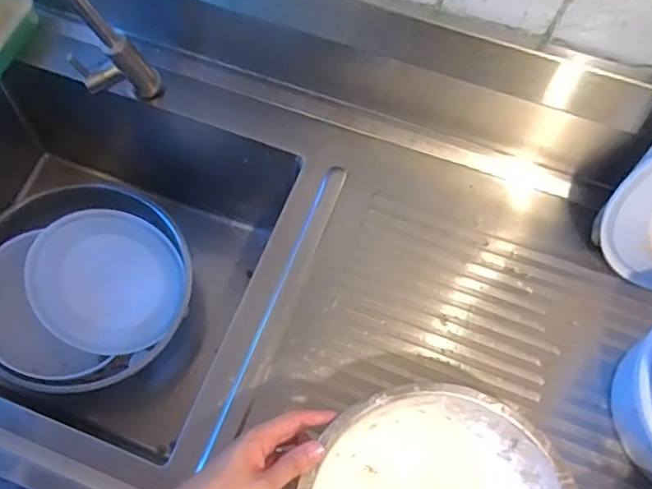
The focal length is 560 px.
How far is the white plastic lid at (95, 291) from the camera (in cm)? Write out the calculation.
Edges: (23, 282), (187, 282)
Real size ≈ 22.4 cm
Size in the image = 187 - 23 = 164 px
Depth = focal length * real size / size in the image = 560 * 22.4 / 164 = 76.5 cm
